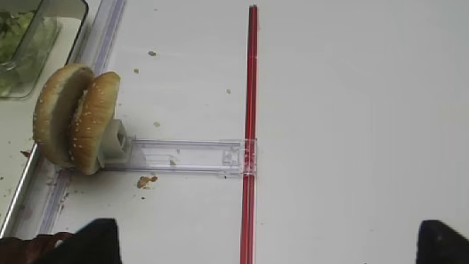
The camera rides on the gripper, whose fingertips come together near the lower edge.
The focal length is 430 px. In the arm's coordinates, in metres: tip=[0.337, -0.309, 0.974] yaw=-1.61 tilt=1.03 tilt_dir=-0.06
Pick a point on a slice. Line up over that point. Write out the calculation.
Slice: pixel (56, 105)
Spot straight below the gripper: below the picture
Offset right in the picture ≈ -0.153 m
Offset up in the picture ≈ 0.168 m
Picture right, in the arm's axes = (cos(yaw), sin(yaw)) = (cos(-1.61), sin(-1.61)) = (-0.039, -0.999)
Picture up, in the arm's axes = (-sin(yaw), cos(yaw)) = (0.999, -0.039)
Move = offset right × picture right + offset up × picture up = -0.153 × (-0.039, -0.999) + 0.168 × (0.999, -0.039) = (0.174, 0.146) m
Target = tip + move = (0.337, -0.309) + (0.174, 0.146) = (0.511, -0.163) m
Distance to move = √(0.174² + 0.146²) = 0.227 m
Lined up already (within 0.02 m)? 0.227 ≥ 0.02, so no
